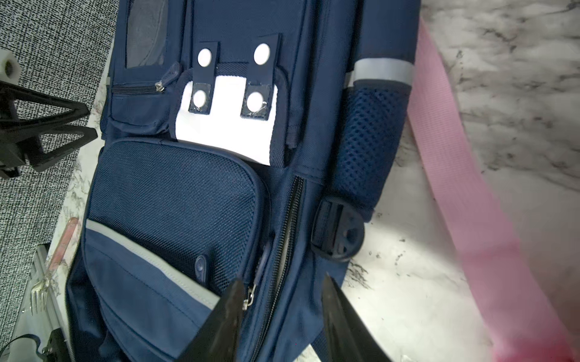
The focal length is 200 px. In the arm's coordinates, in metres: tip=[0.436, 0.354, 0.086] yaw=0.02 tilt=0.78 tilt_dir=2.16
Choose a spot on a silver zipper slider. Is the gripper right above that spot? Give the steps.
Silver zipper slider: pixel (250, 296)
Where the gripper would land: (311, 275)
Error right in the image ≈ -0.037 m
Error up in the image ≈ -0.014 m
Image right, in the arm's axes = (cos(yaw), sin(yaw)) = (cos(0.02), sin(0.02)) = (1.000, 0.020)
Image up, in the arm's axes = (-sin(yaw), cos(yaw)) = (-0.020, 1.000)
Move = error right × image right + error up × image up = -0.037 × (1.000, 0.020) + (-0.014) × (-0.020, 1.000) = (-0.037, -0.015) m
Target = tip + move = (0.436, 0.354) + (-0.037, -0.015) = (0.399, 0.339) m
Length of the move = √((-0.037)² + (-0.015)²) = 0.040 m
Lined up (within 0.02 m)? 0.040 ≥ 0.02, so no
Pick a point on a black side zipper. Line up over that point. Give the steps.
Black side zipper: pixel (285, 252)
Where the gripper would land: (311, 275)
Error right in the image ≈ -0.014 m
Error up in the image ≈ 0.013 m
Image right, in the arm's axes = (cos(yaw), sin(yaw)) = (cos(0.02), sin(0.02)) = (1.000, 0.020)
Image up, in the arm's axes = (-sin(yaw), cos(yaw)) = (-0.020, 1.000)
Move = error right × image right + error up × image up = -0.014 × (1.000, 0.020) + 0.013 × (-0.020, 1.000) = (-0.014, 0.013) m
Target = tip + move = (0.436, 0.354) + (-0.014, 0.013) = (0.422, 0.367) m
Length of the move = √((-0.014)² + 0.013²) = 0.019 m
Already lined up (within 0.02 m)? 0.019 < 0.02, so yes
